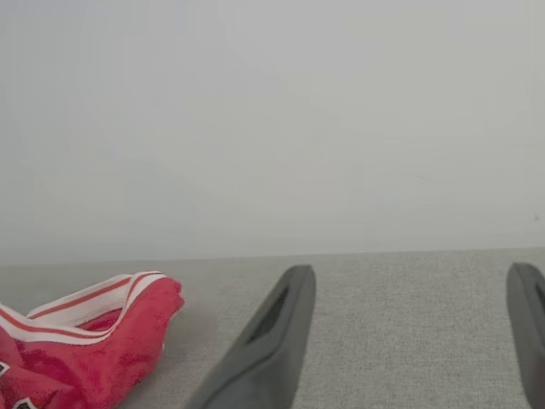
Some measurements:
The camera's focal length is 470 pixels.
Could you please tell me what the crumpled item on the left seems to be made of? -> It seems to be made of soft, slightly fuzzy fabric.
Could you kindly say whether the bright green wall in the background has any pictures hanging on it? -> The wall is actually a pale grey or off-white, not bright green, and no pictures are visible on it.
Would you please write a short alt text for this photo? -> Red and white cloth on a grey surface
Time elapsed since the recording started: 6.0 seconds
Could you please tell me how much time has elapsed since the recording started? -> 6.0 seconds
The pale wall at 220,44 — depth? -> 0.590 m
I'd like to know which is nearer the camera: point 274,147 or point 244,350. -> point 244,350
Depth order question: does point 56,15 come after point 407,79 going away from the camera? -> yep
